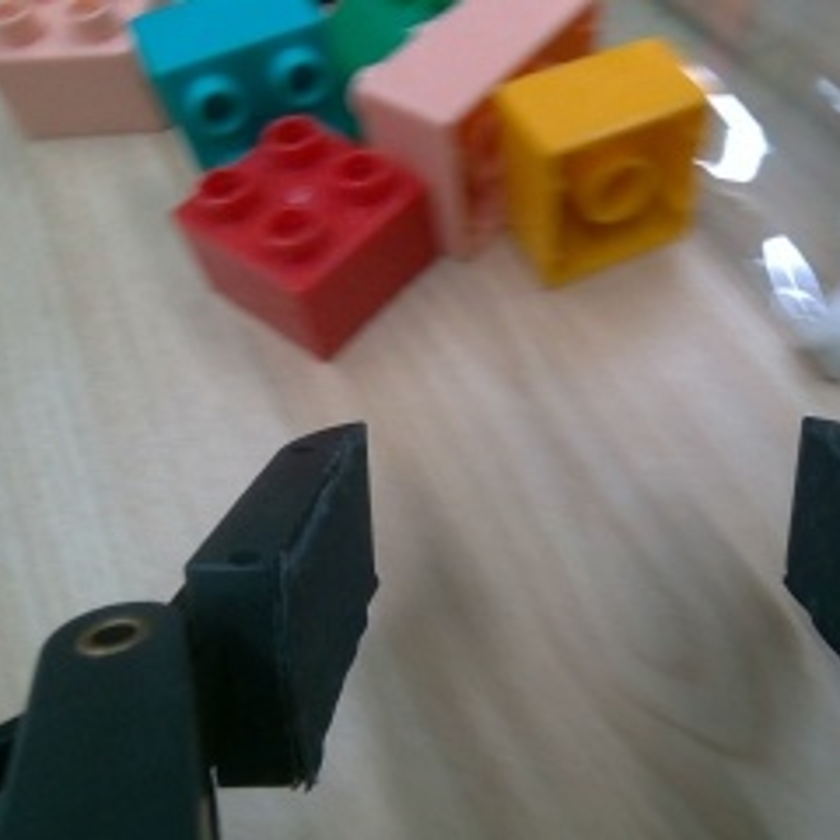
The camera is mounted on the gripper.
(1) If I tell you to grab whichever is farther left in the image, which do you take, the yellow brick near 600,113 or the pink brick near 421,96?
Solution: the pink brick
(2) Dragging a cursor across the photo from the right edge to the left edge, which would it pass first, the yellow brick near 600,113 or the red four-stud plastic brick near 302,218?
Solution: the yellow brick
